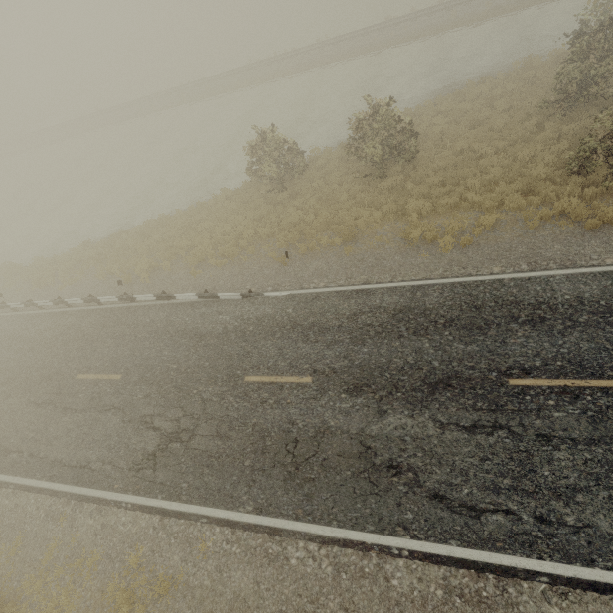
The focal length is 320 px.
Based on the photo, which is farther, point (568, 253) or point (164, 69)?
point (164, 69)

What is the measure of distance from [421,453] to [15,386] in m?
15.8

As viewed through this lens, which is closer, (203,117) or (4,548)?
(4,548)

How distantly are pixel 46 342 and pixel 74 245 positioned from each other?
9.62 m

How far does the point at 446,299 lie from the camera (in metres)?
9.94

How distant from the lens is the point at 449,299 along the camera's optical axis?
990 centimetres

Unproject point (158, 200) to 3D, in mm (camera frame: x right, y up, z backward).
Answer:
(-10341, 7432, -22413)

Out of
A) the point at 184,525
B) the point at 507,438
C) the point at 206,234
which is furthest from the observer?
the point at 206,234

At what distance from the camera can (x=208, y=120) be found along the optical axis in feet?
101

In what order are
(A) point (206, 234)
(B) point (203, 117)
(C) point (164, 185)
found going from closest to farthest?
(A) point (206, 234) < (C) point (164, 185) < (B) point (203, 117)

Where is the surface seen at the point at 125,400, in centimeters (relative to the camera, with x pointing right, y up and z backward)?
(-626, -327, -1105)

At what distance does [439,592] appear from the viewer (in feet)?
20.1

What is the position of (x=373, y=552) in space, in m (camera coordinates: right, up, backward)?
(1.43, -5.29, -6.77)

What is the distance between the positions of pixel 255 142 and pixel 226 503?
15.1 metres

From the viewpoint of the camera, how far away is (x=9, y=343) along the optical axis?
50.4ft

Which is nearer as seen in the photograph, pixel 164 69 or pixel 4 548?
pixel 4 548

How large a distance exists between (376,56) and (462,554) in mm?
34664

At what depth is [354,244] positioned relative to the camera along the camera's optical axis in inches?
514

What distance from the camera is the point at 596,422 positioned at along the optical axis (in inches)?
269

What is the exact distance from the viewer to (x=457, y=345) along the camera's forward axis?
884 cm
